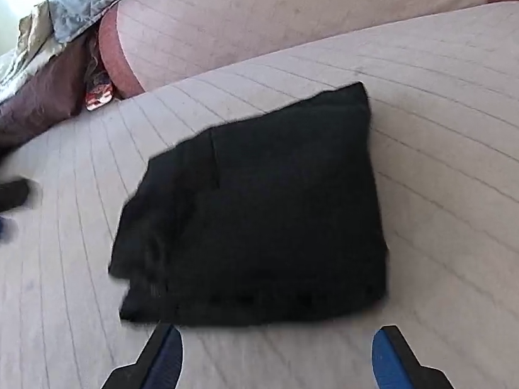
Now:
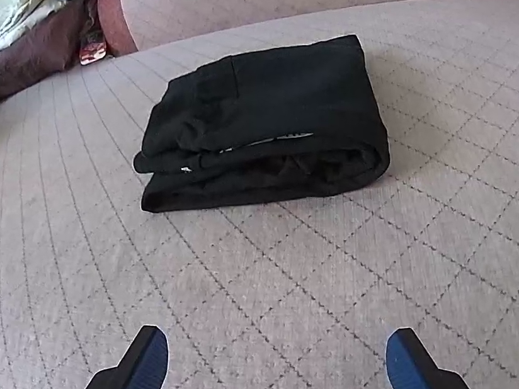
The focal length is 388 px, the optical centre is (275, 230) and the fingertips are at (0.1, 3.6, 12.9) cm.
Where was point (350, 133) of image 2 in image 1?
[341, 246]
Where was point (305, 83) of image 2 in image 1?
[292, 168]
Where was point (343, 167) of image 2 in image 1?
[331, 297]
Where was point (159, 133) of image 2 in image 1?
[128, 241]
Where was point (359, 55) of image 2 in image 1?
[362, 118]
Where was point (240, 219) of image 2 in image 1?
[218, 352]
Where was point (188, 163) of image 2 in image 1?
[155, 288]
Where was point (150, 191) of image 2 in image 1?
[126, 308]
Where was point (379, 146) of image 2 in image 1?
[374, 269]
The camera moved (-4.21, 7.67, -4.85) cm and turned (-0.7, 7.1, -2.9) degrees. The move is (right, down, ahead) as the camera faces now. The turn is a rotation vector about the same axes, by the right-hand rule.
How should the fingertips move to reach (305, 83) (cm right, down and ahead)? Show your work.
Same point in image 1: (292, 168)
Lens distortion: too large to triangulate
Estimated depth ~ 28.4 cm
Right of the camera ~ 2.3 cm
Down from the camera ~ -11.4 cm
From the fingertips = (right, down, depth) - fingertips = (2.3, -11.4, 28.4) - (0.1, 3.6, 12.9) = (2.2, -15.0, 15.5) cm
Is that point where the fingertips would close? no
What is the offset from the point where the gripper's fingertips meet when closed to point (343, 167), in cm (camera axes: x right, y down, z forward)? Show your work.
Same point in image 1: (331, 297)
Lens distortion: small
Without the rotation = (331, 297) rotated by (0.7, -7.1, 2.9) degrees = (279, 293)
Shift in y = 293 - 167 = 126 px
Pixels from centre = 293 - 230 = 63 px
Depth = (focal length * move down - pixels from centre * move ahead) / shift = (388 * 7.67 - 63 * (-4.85)) / 126 = (2975.96 - (-305.55)) / 126 = 3281.51 / 126 = 26.0 cm
Right of the camera = (x - centre x) * depth / focal length = (343 - 275) * 26.0 / 388 = 4.6 cm
Down from the camera = (y - centre y) * depth / focal length = (167 - 230) * 26.0 / 388 = -4.2 cm
From the fingertips = (right, down, depth) - fingertips = (4.6, -4.2, 26.0) - (0.1, 3.6, 12.9) = (4.5, -7.8, 13.1) cm
Is that point where the fingertips would close? no
